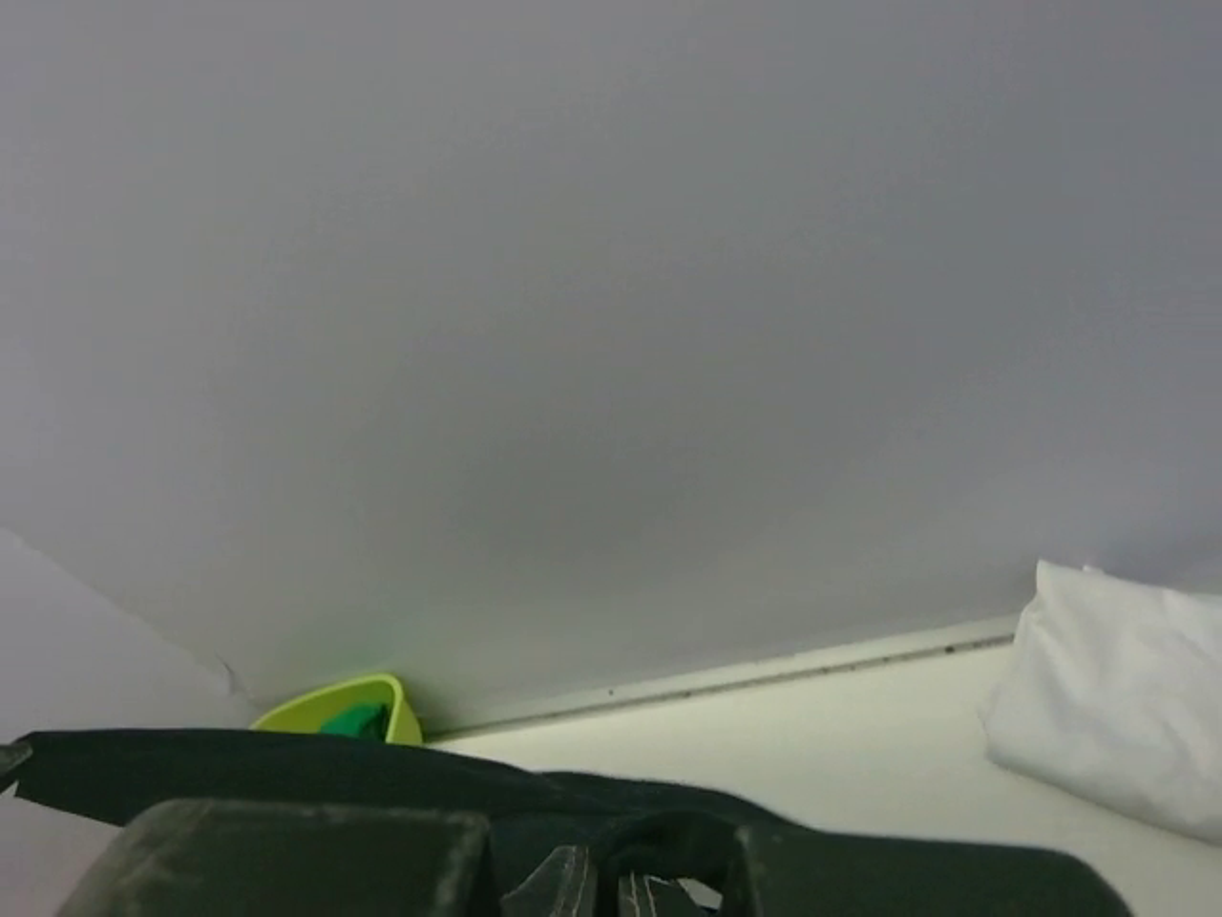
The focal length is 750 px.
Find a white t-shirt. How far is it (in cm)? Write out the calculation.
Position in the image: (1127, 698)
Edges: (1096, 804), (1142, 585)
Span in pixels = sqrt((1142 - 1096)^2 + (804 - 585)^2) = 224 px
Physical span ≈ 15.6 cm
Depth = focal length * physical span / span in pixels = 750 * 15.6 / 224 = 52.2 cm
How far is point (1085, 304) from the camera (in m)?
0.44
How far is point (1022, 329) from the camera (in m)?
0.45
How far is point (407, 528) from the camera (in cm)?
66.8
